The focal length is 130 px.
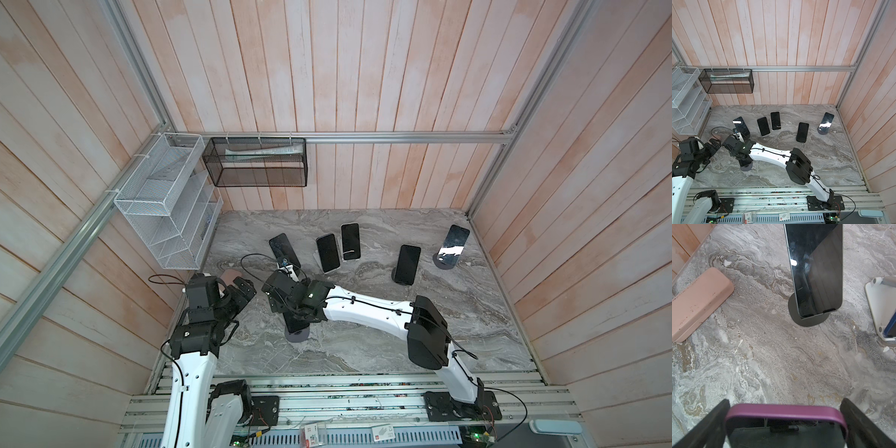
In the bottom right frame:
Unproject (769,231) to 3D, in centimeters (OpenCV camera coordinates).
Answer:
(-3.8, -26.1, 33.4)

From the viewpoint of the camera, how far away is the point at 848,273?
0.275 metres

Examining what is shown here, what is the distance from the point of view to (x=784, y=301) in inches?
10.70

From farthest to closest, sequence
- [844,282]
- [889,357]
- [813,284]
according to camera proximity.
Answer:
[844,282] > [889,357] > [813,284]

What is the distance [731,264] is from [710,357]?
0.217 meters

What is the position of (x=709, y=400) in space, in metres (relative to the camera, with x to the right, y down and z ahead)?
(-0.132, 0.108, 0.232)

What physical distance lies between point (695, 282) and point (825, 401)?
1.095 ft

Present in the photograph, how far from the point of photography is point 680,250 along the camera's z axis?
372 mm

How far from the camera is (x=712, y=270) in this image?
0.275 meters

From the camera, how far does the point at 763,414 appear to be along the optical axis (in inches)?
2.78

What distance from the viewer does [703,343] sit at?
10.37 inches

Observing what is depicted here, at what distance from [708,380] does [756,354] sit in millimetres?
98

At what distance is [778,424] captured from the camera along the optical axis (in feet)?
0.236

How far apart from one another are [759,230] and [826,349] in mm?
340

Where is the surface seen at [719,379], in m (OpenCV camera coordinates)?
(-0.120, 0.076, 0.240)

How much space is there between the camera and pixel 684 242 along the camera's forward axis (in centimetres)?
37.4

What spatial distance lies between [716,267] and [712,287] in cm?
8.9

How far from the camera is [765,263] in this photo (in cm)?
30.5

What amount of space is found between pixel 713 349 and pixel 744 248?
0.246m

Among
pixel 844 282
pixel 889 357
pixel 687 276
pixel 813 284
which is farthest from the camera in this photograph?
pixel 687 276

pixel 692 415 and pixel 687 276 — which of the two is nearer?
pixel 692 415
